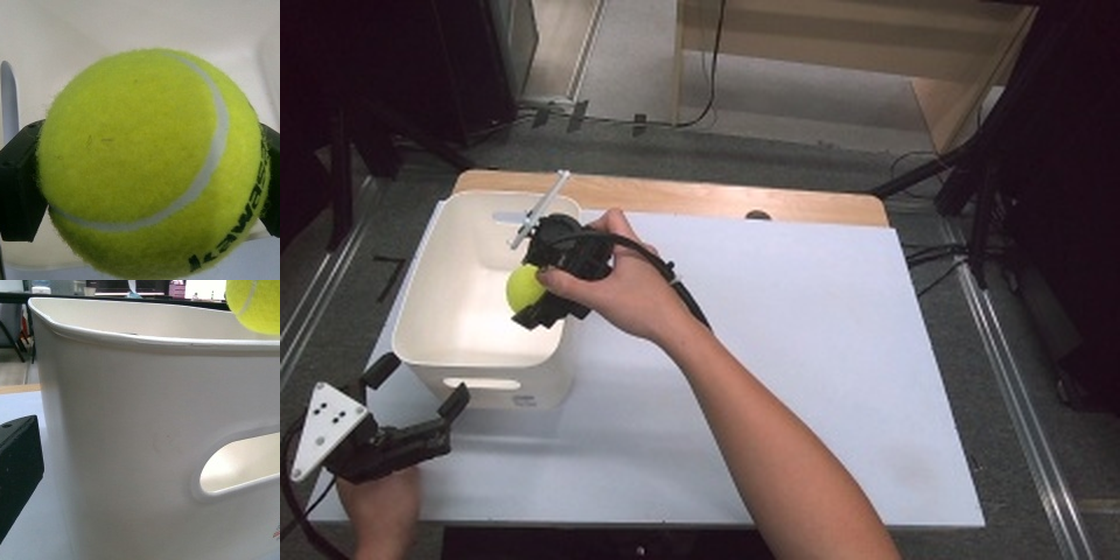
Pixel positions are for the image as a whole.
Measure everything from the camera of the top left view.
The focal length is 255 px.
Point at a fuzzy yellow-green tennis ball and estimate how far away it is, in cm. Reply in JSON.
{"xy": [148, 160], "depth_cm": 6.2}
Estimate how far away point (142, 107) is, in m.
0.07
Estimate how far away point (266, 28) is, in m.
0.25
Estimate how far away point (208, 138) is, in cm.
6.2
